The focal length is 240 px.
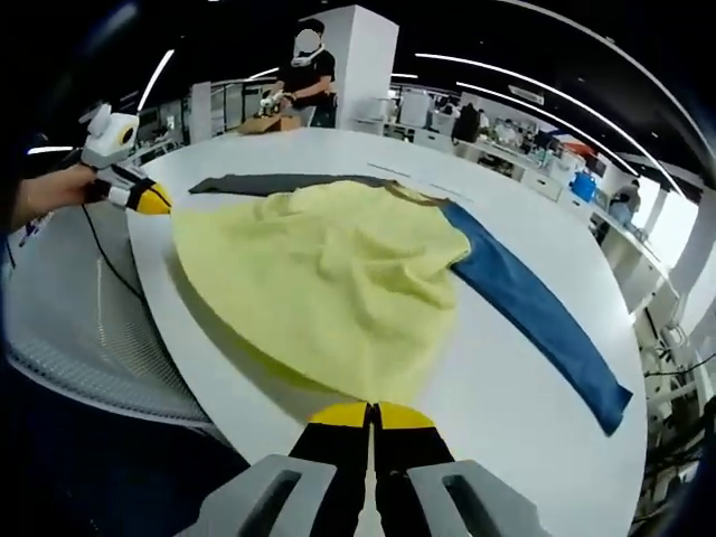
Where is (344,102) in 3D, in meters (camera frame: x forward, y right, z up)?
(2.183, -0.281, 2.252)

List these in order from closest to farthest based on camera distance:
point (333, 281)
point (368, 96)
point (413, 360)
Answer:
point (413, 360) < point (333, 281) < point (368, 96)

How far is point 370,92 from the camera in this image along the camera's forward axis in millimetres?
2342

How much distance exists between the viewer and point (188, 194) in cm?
39.7

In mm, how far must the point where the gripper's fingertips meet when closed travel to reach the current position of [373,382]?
32

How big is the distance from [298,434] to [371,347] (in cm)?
8.6

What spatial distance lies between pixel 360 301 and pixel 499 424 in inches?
6.15

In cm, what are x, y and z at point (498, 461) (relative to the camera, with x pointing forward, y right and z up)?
(11.9, 9.5, -12.4)

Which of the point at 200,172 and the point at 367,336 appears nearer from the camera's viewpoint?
the point at 367,336

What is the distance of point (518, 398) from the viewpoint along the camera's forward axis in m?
0.152

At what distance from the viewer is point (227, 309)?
0.190 metres

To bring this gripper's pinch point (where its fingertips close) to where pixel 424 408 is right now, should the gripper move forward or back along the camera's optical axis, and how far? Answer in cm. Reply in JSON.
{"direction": "forward", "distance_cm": 2.2}

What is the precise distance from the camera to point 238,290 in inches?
8.12

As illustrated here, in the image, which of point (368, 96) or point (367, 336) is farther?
point (368, 96)

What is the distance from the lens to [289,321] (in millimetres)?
189

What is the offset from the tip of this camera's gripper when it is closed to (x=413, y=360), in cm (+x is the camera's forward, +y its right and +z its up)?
(4.4, 2.3, 0.2)

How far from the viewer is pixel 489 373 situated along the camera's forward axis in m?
0.169

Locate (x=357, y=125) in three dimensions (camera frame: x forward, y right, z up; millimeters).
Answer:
(2535, -129, 2121)

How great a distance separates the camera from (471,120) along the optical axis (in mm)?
1754

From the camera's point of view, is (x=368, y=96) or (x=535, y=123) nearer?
(x=368, y=96)

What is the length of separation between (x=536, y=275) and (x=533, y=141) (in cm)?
564.6

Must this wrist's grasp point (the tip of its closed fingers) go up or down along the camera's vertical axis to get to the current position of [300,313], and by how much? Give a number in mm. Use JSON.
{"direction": "up", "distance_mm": 35}

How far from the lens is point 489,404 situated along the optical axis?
0.150 meters

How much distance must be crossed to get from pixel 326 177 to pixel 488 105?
5.796 meters

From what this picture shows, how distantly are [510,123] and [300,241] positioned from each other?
5.942m

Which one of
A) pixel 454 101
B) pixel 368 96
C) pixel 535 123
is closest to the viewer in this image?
pixel 368 96

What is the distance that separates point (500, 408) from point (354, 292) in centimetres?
16.1
